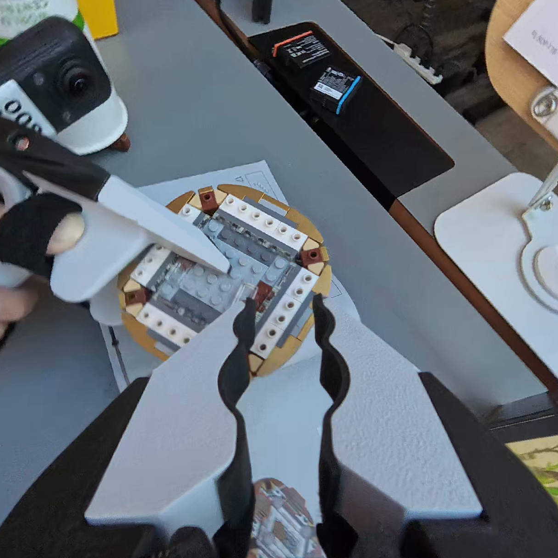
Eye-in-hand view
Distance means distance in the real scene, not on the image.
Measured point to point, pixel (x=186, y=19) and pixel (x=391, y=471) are 516 mm apart.
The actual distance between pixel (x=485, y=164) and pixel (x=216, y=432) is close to 444 mm.
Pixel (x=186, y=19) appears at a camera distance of 457 mm.
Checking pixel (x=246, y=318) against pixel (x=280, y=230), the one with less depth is pixel (x=246, y=318).
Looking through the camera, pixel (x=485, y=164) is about 417 mm away.
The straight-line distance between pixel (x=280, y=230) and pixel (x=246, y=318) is 76 mm.
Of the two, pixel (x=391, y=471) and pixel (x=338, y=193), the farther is pixel (x=338, y=193).
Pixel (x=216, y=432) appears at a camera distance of 75 mm.
